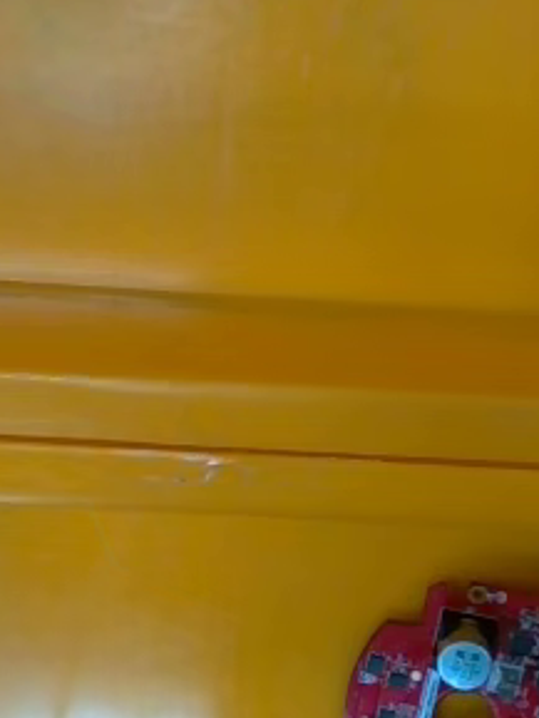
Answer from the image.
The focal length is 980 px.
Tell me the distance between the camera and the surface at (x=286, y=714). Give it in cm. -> 30.8 cm
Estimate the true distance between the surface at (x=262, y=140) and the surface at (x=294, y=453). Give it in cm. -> 9.1 cm
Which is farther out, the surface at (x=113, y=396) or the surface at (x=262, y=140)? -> the surface at (x=262, y=140)
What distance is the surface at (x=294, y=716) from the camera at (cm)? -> 30.8 cm
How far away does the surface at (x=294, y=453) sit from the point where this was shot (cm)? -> 21.6 cm
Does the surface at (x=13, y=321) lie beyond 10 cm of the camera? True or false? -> true
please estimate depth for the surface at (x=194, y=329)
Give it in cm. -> 24.9 cm
